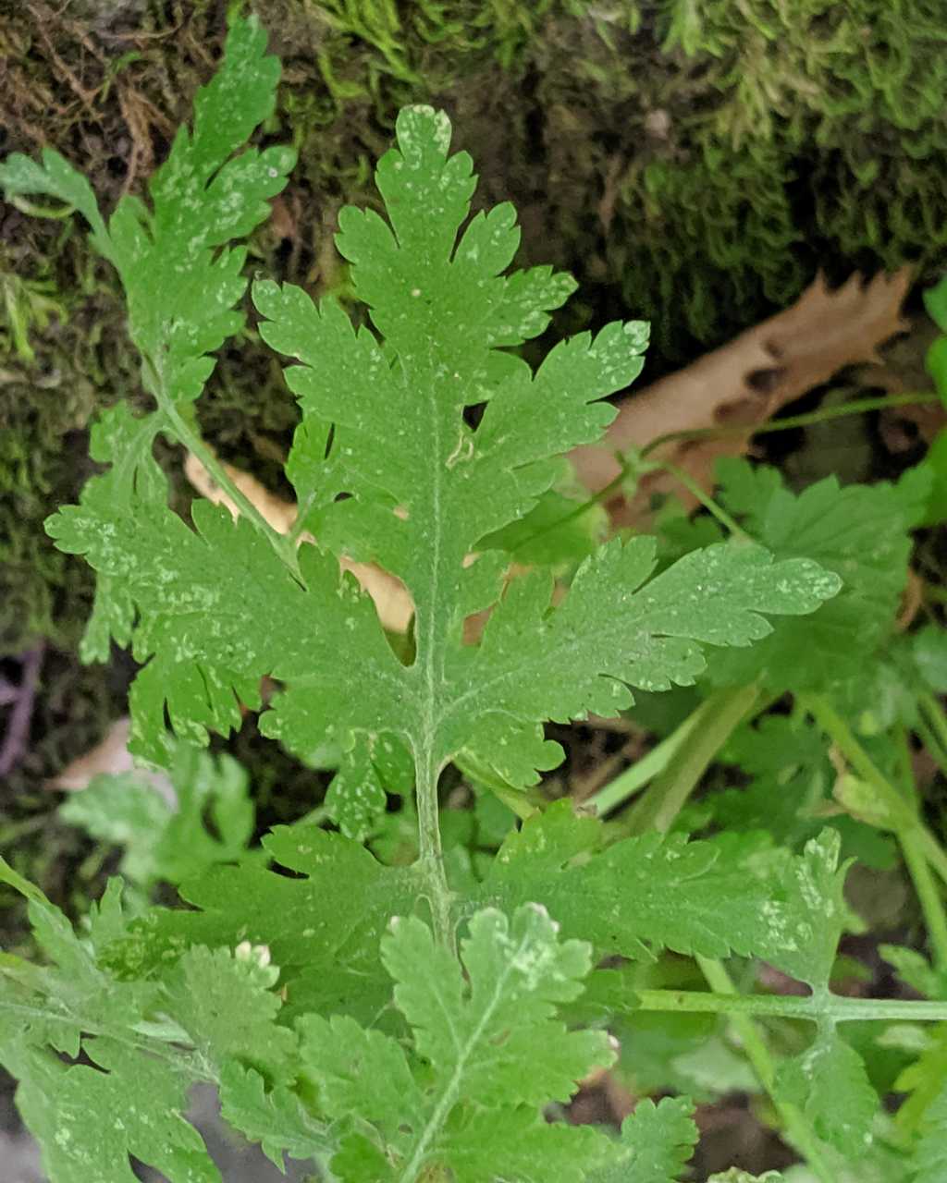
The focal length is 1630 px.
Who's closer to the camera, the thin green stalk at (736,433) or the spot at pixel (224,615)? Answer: The spot at pixel (224,615)
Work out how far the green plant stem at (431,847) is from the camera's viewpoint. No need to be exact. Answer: 19 centimetres
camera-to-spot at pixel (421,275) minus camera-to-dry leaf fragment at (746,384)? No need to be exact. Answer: -10 centimetres
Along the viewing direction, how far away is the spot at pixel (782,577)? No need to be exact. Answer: 18 centimetres
